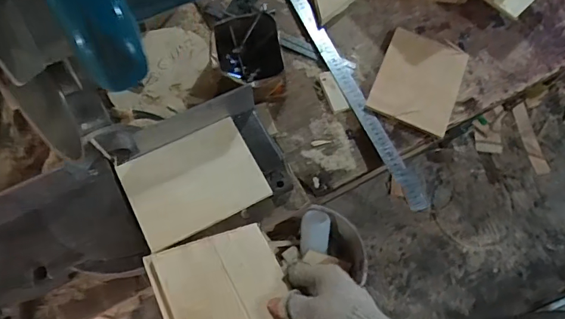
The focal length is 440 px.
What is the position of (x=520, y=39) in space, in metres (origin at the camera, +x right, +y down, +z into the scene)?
(0.431, -0.216, 0.794)

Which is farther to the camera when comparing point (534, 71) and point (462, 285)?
point (462, 285)

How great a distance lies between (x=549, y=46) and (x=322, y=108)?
0.44 metres

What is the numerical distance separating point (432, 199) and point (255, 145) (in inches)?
38.63

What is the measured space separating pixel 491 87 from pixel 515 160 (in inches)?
34.12

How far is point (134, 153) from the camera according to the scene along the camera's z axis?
609 mm

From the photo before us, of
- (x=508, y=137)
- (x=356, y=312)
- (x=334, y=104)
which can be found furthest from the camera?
(x=508, y=137)

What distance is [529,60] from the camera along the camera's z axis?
781 millimetres

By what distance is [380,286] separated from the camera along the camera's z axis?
135.7 centimetres

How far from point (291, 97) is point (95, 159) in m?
0.32

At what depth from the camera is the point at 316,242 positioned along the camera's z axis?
1113 mm

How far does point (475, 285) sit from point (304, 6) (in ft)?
3.16

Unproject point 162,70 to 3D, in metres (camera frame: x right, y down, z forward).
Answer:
(-0.199, -0.147, 0.727)

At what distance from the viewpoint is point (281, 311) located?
0.48m

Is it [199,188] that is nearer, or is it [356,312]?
[356,312]

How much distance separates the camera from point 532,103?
5.092 ft

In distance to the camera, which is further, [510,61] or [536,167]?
[536,167]

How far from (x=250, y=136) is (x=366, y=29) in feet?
1.05

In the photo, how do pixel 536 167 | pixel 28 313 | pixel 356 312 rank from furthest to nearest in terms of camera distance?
pixel 536 167, pixel 28 313, pixel 356 312

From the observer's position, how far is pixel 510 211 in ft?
4.64

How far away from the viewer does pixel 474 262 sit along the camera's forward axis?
1352mm

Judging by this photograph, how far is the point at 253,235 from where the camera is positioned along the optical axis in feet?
1.78

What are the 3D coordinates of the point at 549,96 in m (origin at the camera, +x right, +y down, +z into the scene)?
(0.974, -0.229, 1.599)
